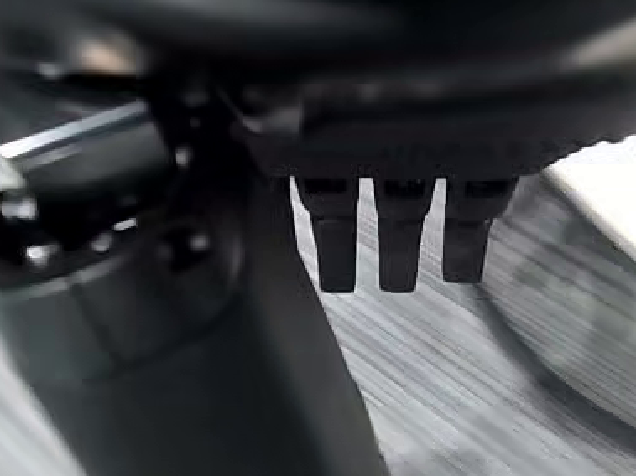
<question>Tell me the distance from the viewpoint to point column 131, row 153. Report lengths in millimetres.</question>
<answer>52 mm</answer>
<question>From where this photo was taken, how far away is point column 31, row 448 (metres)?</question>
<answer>0.659 m</answer>
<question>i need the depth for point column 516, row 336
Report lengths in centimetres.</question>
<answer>56.1 cm</answer>
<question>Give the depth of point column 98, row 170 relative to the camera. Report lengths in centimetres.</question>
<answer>5.2 cm</answer>
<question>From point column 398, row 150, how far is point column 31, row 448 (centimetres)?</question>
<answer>76.1 cm</answer>
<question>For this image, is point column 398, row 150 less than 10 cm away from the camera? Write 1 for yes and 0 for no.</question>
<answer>1</answer>
